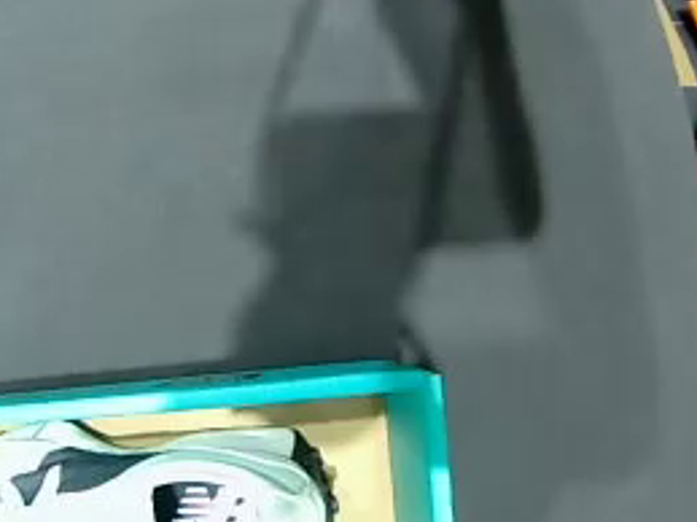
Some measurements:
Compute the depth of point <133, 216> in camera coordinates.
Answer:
37.6 cm
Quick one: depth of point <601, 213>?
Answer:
39.9 cm
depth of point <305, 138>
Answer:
39.2 cm
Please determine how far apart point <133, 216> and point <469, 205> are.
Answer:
23.3 cm
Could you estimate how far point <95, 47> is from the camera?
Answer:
39.4 cm
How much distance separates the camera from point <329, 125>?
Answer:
39.4 cm
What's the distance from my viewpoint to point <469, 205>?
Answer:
39.2 cm
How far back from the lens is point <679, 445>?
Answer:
37.8 cm
